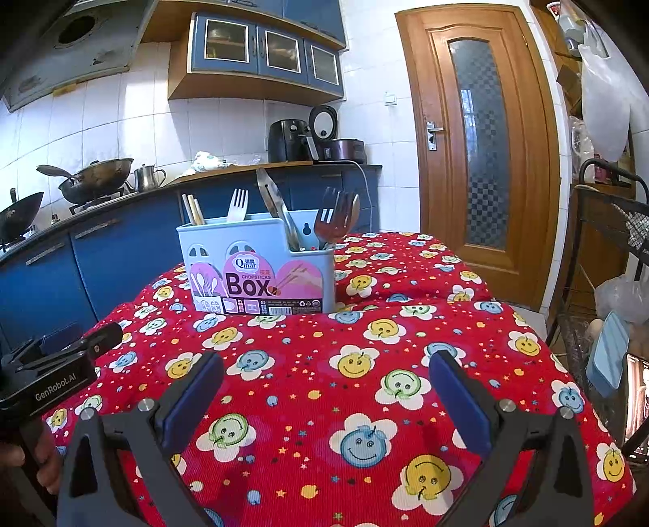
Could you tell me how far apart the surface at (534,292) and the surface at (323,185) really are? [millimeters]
It comes to 1350 mm.
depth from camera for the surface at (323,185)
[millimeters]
The camera is 1135 mm from the surface at (323,185).
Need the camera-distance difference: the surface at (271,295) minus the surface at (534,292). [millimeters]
Looks like -811 mm.
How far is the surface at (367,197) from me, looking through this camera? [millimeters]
Close to 1443 mm.
